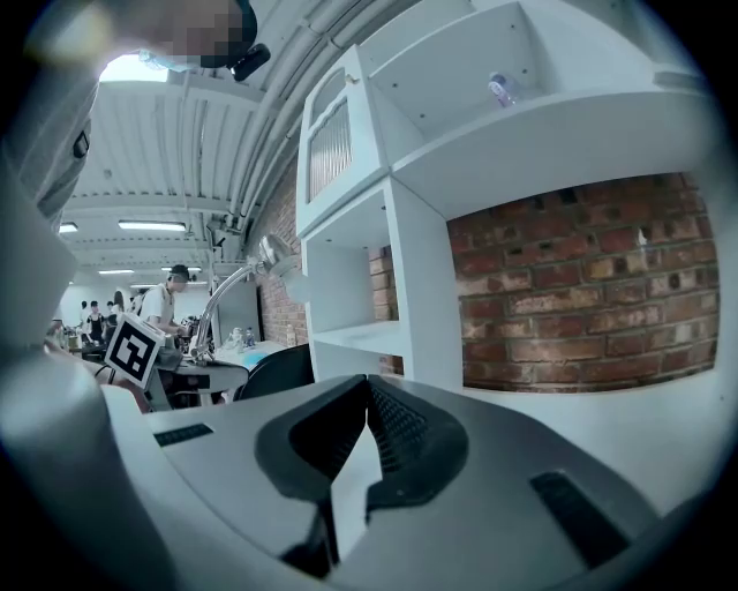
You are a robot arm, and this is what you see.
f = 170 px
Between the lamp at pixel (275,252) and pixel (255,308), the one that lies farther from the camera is pixel (255,308).
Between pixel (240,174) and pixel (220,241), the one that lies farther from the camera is pixel (220,241).
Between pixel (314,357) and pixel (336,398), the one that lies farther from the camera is pixel (314,357).
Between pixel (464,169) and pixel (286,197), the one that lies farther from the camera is pixel (286,197).
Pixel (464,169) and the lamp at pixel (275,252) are thirty-two centimetres apart.
